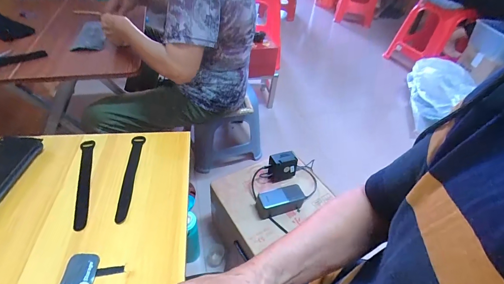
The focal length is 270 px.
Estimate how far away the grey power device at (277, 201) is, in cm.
76.5
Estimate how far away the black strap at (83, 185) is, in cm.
48.1
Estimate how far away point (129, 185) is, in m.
0.491
